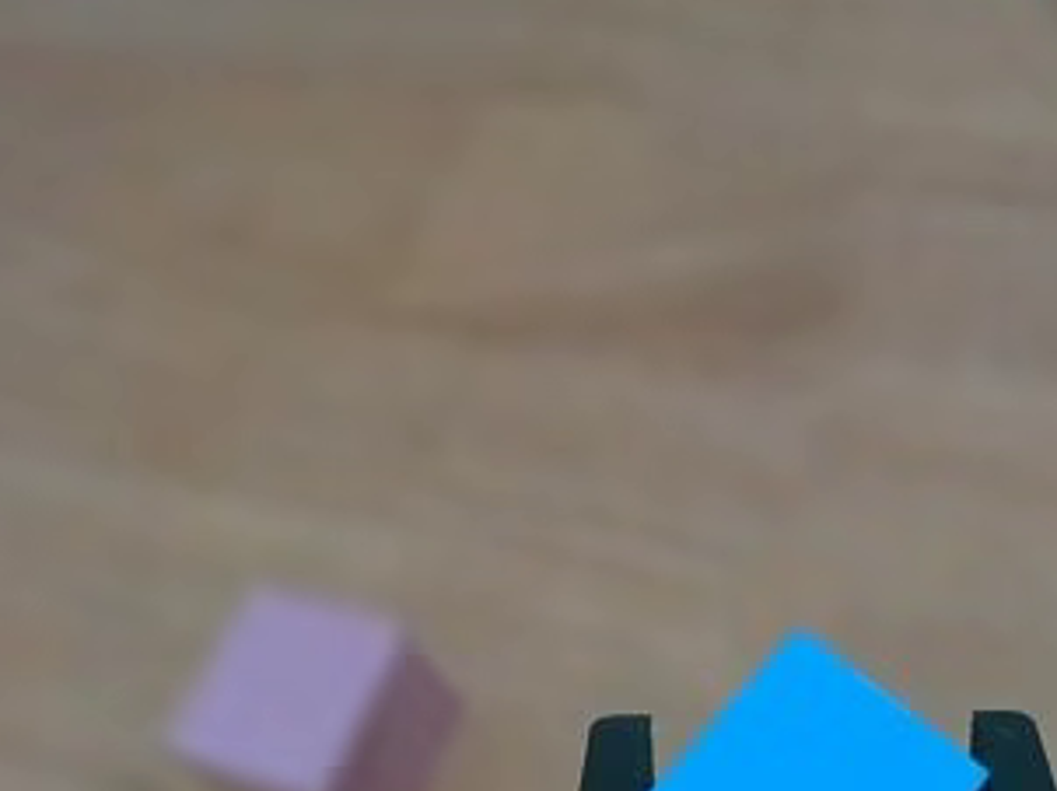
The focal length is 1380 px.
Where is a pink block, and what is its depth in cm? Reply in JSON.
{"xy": [316, 708], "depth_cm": 21.4}
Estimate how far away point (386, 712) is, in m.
0.219
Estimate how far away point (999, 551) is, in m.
0.243
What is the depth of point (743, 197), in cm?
30.7
